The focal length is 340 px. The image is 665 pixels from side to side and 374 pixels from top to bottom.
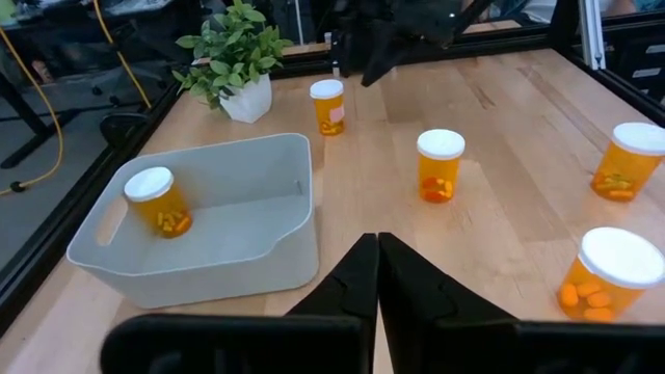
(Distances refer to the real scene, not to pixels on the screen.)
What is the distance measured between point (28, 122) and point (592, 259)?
3.159m

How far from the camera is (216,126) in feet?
1.754

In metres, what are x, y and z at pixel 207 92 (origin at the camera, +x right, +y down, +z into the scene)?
(-0.177, -0.135, 0.463)

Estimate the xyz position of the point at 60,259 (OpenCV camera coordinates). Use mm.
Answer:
(-294, 73, 355)

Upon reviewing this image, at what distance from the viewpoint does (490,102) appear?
0.497 metres

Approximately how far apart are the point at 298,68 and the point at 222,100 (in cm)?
21.1

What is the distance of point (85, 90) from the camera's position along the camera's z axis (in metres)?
2.794

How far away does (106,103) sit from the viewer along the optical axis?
2.579 metres

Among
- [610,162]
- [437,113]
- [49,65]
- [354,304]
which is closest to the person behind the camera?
[354,304]

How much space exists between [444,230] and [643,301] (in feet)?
0.514

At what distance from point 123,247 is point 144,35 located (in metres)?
2.142

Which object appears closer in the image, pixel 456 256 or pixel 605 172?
pixel 456 256

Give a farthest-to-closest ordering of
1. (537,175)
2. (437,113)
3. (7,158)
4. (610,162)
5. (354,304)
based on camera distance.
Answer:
(7,158)
(437,113)
(537,175)
(610,162)
(354,304)

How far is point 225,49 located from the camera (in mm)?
442

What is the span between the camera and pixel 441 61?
627 mm

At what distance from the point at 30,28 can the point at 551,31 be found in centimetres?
227.1

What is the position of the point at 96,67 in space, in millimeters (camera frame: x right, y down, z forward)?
(-2084, -1076, 2895)

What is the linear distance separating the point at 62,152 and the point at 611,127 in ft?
9.030

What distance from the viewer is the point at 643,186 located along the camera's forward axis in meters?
0.342

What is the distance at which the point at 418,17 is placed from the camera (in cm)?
37.4

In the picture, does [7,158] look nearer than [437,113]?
No

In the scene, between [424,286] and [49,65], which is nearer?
[424,286]

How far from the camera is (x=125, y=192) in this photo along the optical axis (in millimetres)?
326
